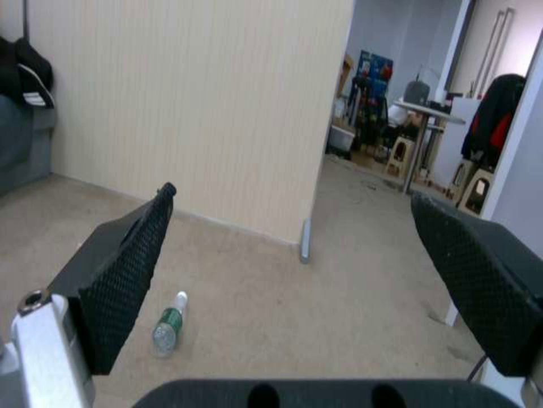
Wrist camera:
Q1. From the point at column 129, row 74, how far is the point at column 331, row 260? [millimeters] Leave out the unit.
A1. 1088

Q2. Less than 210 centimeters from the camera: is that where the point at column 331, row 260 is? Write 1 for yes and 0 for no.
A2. 1

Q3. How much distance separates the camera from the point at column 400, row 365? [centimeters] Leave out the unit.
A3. 84.5

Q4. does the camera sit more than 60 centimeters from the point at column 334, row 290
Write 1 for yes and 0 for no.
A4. 1

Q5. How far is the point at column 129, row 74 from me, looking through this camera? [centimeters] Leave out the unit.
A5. 117.9

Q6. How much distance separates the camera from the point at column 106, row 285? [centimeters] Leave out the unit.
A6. 7.6

